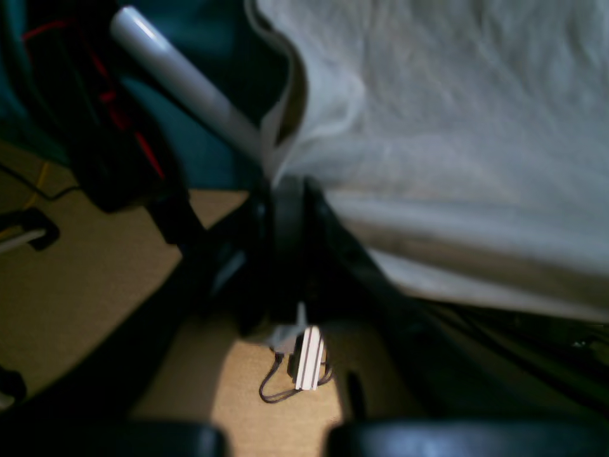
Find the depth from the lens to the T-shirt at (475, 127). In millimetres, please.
186
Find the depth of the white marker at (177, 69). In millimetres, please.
153
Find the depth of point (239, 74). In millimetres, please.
172
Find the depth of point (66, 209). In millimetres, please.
821
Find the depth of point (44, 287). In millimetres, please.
822
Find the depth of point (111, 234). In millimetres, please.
847
